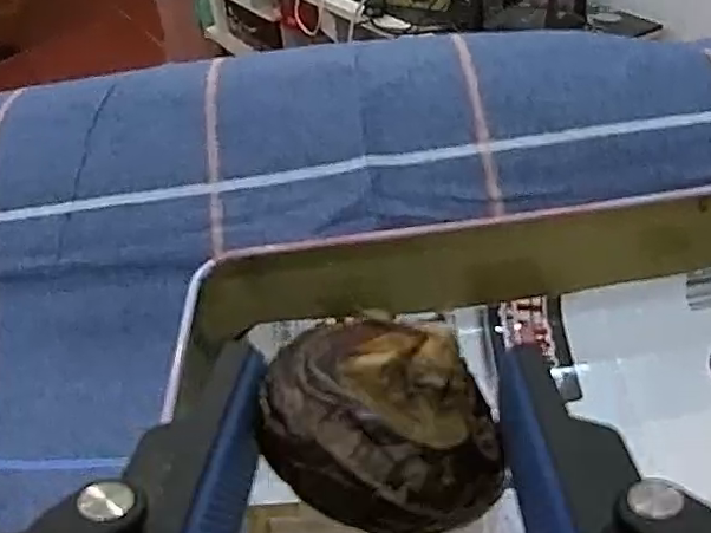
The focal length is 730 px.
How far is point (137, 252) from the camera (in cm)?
22.7
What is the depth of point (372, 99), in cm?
24.0
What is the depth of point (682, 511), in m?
0.074
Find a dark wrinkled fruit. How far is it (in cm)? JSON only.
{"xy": [382, 423], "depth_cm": 9.9}
